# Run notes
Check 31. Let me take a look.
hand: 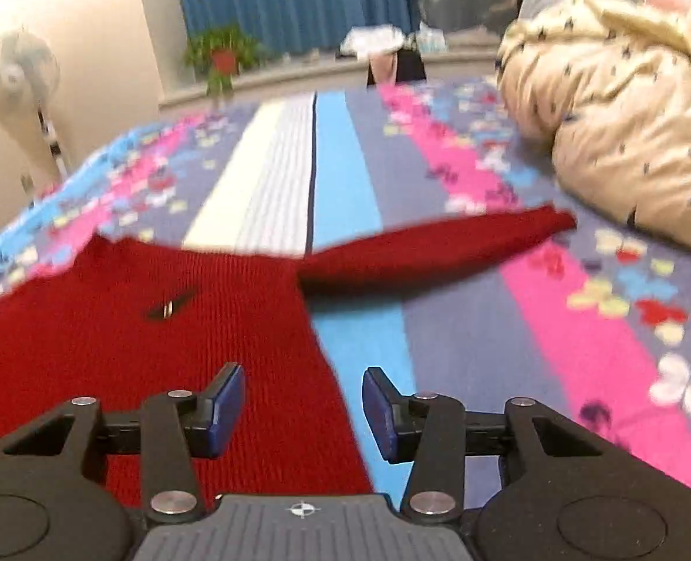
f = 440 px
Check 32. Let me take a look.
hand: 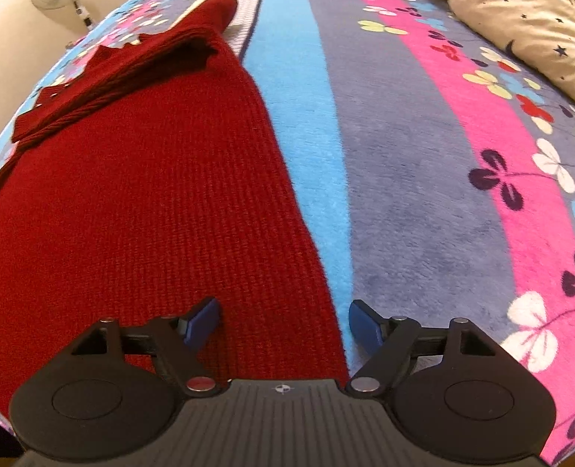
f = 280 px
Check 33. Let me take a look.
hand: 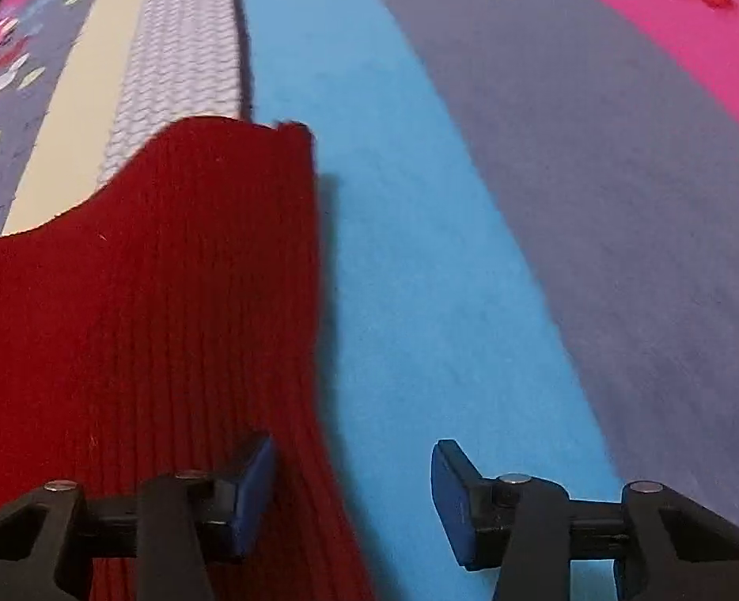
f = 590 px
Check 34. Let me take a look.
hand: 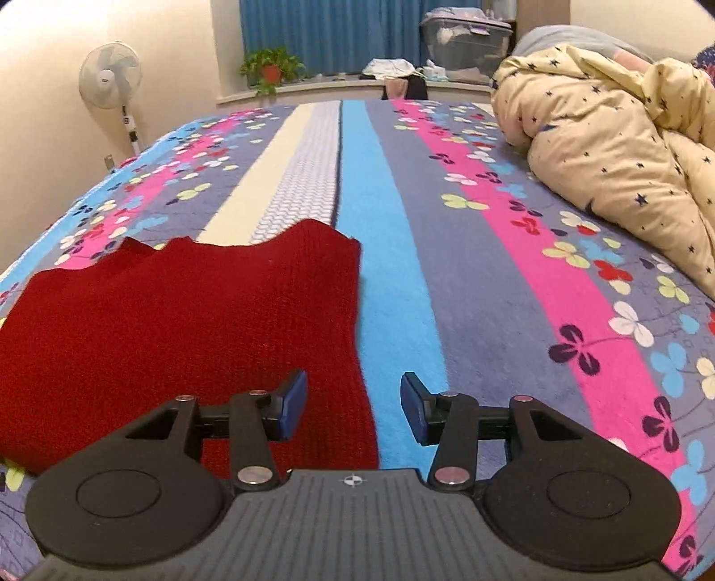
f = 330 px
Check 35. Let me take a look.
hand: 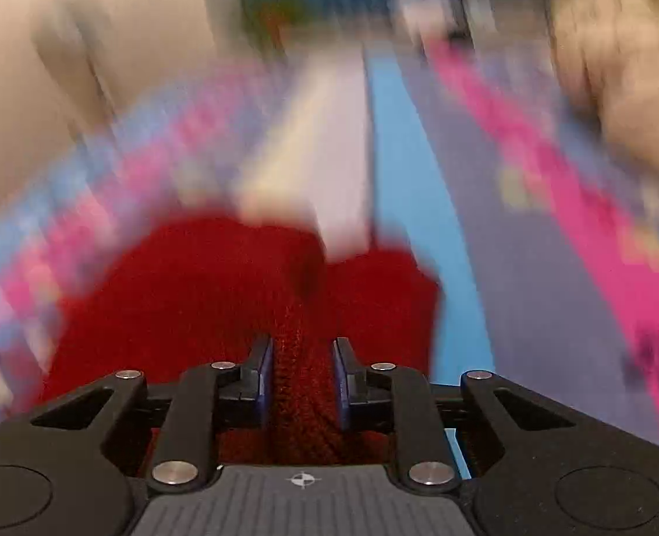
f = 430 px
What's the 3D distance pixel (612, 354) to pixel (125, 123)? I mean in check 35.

It comes to 140.8 cm.

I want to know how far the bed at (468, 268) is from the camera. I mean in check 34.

Maybe 38.3 cm.

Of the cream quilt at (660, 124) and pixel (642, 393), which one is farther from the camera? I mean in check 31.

The cream quilt at (660, 124) is more distant.

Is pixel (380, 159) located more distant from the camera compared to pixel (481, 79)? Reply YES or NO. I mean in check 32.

NO

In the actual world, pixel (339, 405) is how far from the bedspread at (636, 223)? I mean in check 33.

Close to 13.5 cm.

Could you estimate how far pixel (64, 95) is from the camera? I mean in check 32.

Estimated at 30.7 cm.

